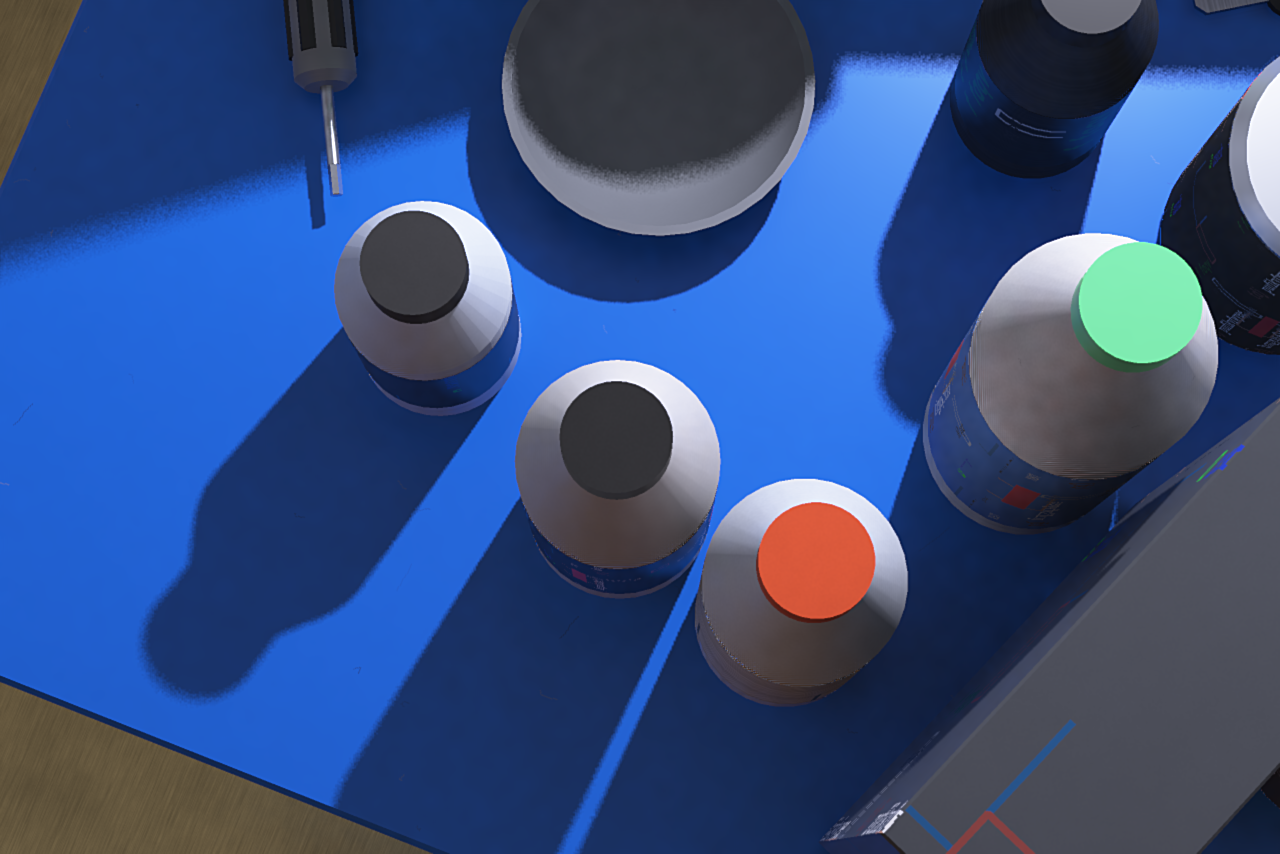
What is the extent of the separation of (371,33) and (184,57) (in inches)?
2.40

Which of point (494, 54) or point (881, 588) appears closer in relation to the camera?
point (881, 588)

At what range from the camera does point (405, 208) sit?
2.585 ft

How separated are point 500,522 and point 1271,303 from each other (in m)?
0.246

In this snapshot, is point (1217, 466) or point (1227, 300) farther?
point (1227, 300)

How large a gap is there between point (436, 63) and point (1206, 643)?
0.358 metres

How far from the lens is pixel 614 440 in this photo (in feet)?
2.338

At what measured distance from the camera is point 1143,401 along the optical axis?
688mm

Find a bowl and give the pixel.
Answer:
(658, 106)

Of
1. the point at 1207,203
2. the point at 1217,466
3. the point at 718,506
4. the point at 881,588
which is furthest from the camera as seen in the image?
the point at 718,506

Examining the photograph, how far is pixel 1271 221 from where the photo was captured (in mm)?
755

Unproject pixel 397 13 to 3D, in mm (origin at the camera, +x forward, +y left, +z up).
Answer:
(879, 79, 134)

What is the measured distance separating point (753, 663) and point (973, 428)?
0.092 metres

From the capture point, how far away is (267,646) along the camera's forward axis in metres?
0.846

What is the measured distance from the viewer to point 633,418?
71.4 centimetres

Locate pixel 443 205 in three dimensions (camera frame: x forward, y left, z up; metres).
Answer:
(0.792, 0.058, 0.065)

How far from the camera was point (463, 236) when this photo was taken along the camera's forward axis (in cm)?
77.8

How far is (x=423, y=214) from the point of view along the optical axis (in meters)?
0.759
